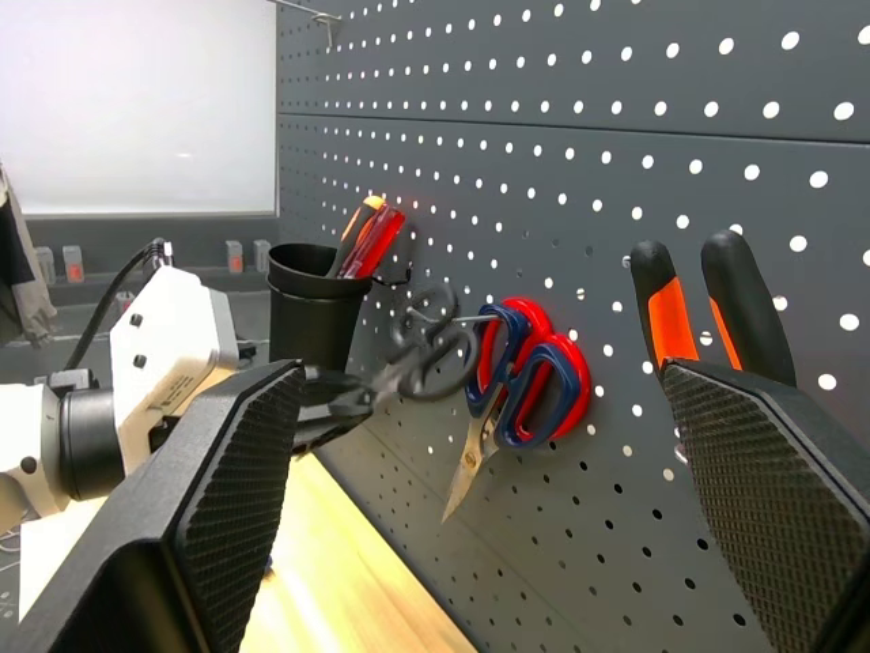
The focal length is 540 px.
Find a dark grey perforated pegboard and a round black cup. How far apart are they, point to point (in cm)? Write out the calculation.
Dark grey perforated pegboard: at (578, 544), depth ≈ 30.5 cm
Round black cup: at (316, 309), depth ≈ 40.4 cm
Gap across the image ≈ 22.0 cm
Depth gap = 40.4 - 30.5 = 9.9 cm
Distance = sqrt(gap across the image^2 + depth gap^2) = sqrt(22.0^2 + 9.9^2) = 24.1 cm
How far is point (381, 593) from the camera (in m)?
0.456
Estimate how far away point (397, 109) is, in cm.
40.7
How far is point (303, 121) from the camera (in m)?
0.573
